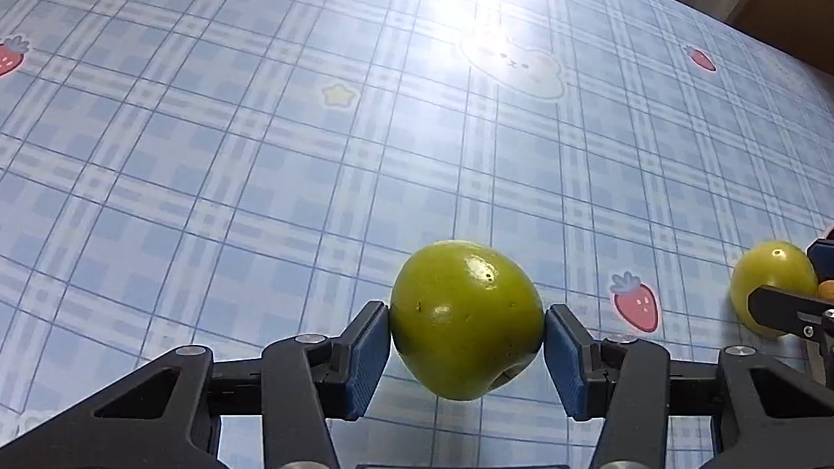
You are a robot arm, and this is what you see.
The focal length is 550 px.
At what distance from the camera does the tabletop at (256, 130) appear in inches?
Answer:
8.7 in
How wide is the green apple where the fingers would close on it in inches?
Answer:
1.6 in
